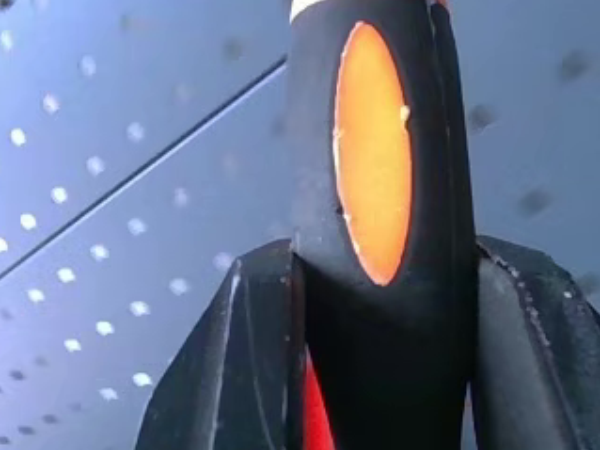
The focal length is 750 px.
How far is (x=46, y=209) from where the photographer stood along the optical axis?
0.272m

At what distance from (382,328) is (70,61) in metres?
0.179

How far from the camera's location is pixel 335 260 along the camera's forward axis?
0.089 m

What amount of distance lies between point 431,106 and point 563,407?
3.8 centimetres

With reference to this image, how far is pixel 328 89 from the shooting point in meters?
0.093

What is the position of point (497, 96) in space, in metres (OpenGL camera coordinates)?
(0.045, 0.029, -0.168)

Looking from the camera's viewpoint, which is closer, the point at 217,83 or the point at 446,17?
the point at 446,17

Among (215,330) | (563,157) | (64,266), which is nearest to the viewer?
(215,330)

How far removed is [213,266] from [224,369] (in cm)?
16.8

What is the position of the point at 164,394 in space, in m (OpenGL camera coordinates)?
(-0.013, -0.017, -0.074)

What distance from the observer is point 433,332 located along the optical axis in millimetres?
86

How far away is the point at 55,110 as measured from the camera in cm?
24.6

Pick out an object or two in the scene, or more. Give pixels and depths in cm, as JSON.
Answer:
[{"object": "screwdriver", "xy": [373, 234], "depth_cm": 8.8}]

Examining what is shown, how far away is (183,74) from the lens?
212 mm

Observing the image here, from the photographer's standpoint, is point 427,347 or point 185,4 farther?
point 185,4

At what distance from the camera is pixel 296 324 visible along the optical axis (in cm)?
8.0

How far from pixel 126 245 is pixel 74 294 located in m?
0.044

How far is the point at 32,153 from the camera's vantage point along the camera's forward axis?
26.2 cm
